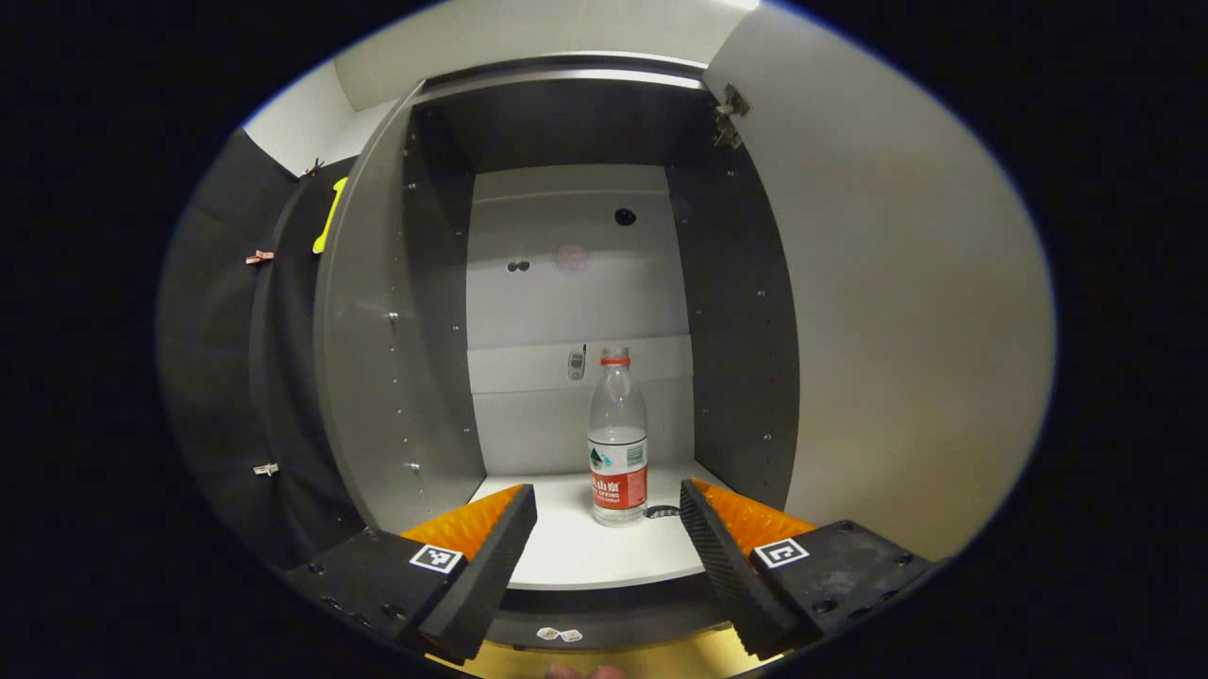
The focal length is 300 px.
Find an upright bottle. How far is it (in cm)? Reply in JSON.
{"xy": [618, 437], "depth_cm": 28.4}
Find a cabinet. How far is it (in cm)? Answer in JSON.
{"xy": [396, 311], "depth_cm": 24.4}
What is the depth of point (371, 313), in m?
0.201
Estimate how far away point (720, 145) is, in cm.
26.8
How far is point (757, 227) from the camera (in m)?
0.249
